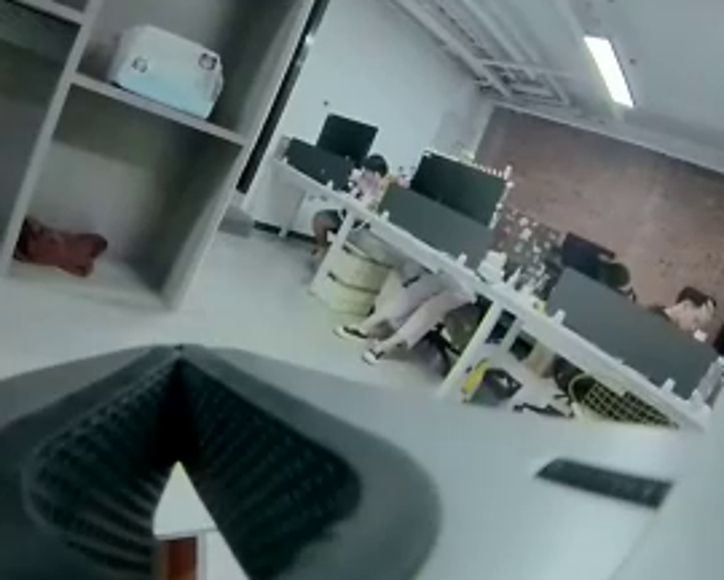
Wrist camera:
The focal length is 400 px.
Of pixel [349, 194] and pixel [103, 87], the camera is closer to pixel [103, 87].
Pixel [250, 226] has a depth from the camera of 3.6 m.
The distance separating pixel [122, 197] and pixel [331, 334] is roughly 2.3 m.
